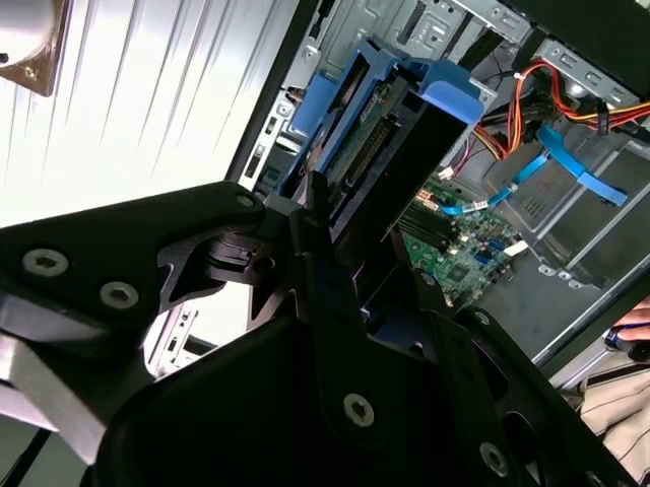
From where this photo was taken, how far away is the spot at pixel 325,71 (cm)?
That's 26.0 cm.
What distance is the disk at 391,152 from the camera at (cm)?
Maybe 12.2 cm.
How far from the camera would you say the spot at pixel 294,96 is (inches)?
The depth is 10.4 in.
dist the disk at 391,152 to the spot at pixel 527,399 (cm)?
I'd say 7.7 cm.
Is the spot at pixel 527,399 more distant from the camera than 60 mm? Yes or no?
Yes.
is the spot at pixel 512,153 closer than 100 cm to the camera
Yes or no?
Yes.
